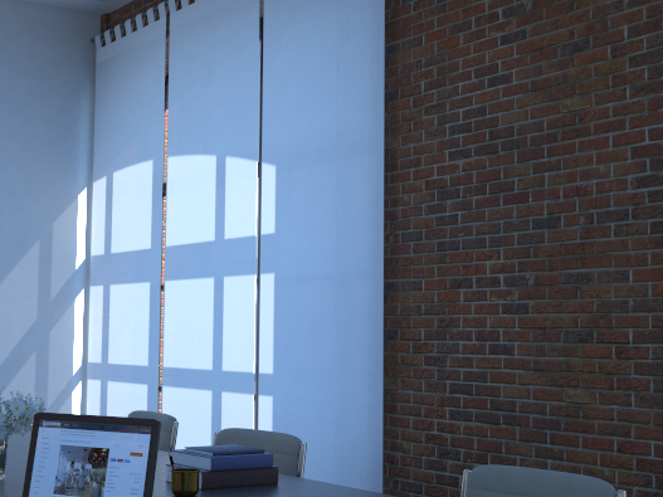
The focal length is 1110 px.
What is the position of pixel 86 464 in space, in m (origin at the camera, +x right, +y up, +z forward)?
(-0.60, -0.53, 2.70)

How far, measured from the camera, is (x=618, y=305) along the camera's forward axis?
4.91 meters

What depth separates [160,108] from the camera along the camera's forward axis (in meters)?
8.23

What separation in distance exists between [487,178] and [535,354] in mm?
913

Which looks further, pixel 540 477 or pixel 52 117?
pixel 52 117

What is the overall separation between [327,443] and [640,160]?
251 centimetres

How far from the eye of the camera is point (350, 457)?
20.3 ft

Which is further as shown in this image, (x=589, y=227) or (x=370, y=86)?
(x=370, y=86)

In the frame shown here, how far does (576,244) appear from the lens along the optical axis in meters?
5.11

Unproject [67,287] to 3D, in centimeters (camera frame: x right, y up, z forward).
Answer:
(-217, -32, 904)

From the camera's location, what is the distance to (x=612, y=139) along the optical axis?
4.98 meters

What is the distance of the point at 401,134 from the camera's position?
20.1 feet

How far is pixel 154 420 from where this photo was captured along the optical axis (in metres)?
2.64

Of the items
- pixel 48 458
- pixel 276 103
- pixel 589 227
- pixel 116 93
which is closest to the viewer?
pixel 48 458

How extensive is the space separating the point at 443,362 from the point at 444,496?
669 mm

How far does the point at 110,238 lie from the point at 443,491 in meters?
4.09

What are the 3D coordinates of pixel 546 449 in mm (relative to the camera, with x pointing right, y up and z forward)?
(978, -919, 5184)

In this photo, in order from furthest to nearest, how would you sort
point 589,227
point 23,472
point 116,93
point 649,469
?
point 116,93, point 589,227, point 649,469, point 23,472

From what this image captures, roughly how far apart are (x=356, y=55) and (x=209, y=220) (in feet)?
5.91

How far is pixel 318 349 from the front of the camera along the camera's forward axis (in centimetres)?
649

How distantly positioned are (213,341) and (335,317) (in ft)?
4.44

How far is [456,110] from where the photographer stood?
579 cm

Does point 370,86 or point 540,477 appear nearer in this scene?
point 540,477
